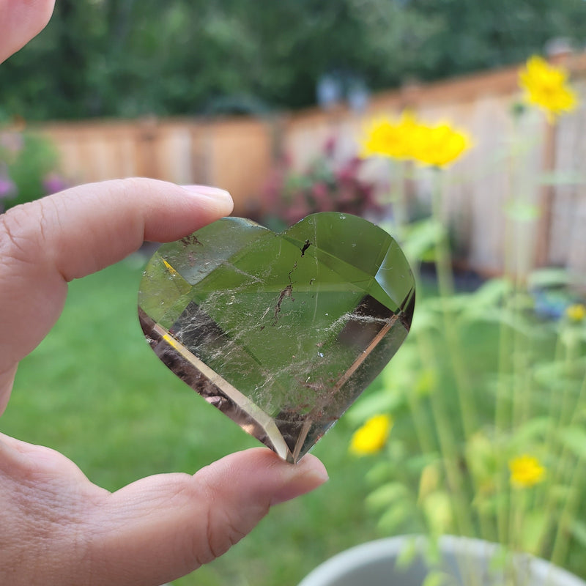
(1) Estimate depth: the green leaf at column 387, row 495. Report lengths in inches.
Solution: Approx. 31.9 in.
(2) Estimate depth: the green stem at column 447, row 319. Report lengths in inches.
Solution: Approx. 31.8 in.
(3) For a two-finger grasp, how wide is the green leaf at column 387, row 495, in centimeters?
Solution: Approx. 2.1 cm.
